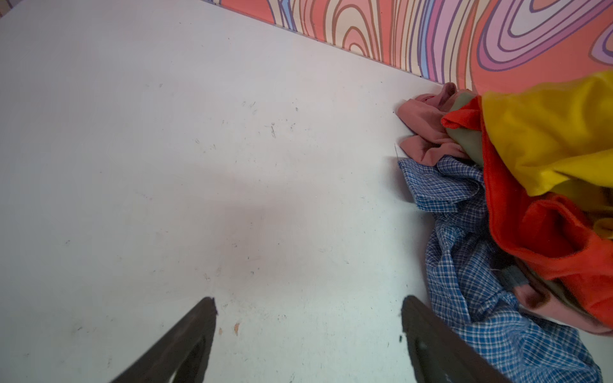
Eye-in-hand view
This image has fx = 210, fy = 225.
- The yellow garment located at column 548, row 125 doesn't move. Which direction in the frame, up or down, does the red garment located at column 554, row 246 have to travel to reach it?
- Up
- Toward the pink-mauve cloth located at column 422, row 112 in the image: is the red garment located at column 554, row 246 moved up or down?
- Up
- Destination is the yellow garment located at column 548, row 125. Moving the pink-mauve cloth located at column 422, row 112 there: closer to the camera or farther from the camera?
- Closer
